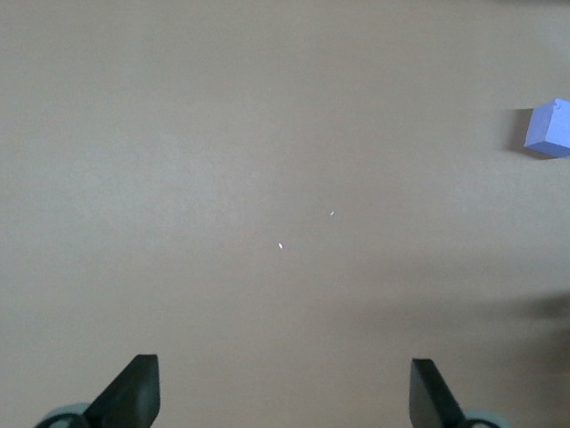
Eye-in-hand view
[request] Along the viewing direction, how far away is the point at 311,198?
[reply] 0.634 m.
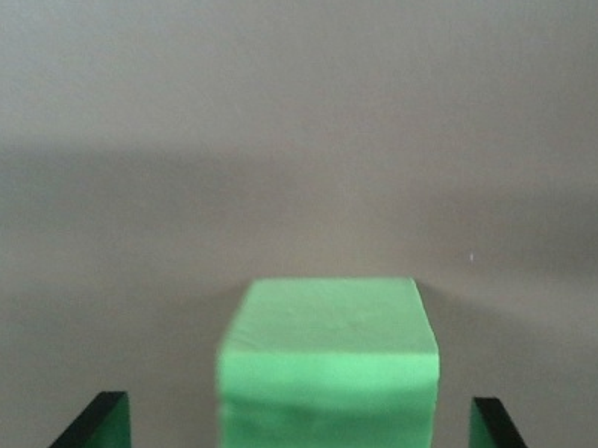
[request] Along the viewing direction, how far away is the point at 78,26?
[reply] 0.193 m.
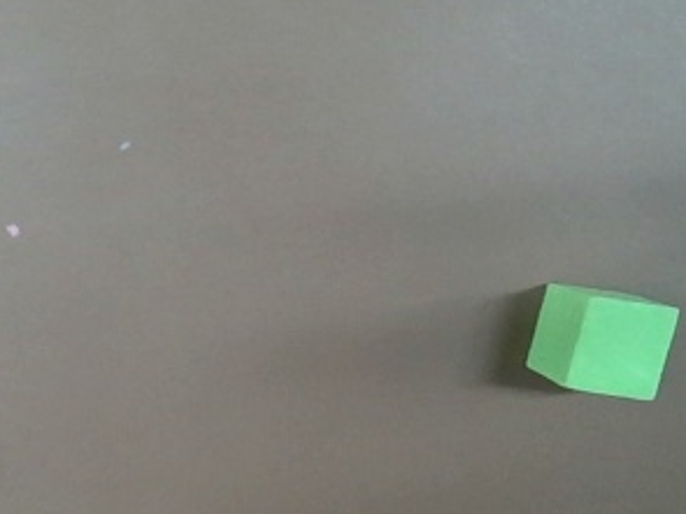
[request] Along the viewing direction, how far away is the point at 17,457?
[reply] 0.570 m.
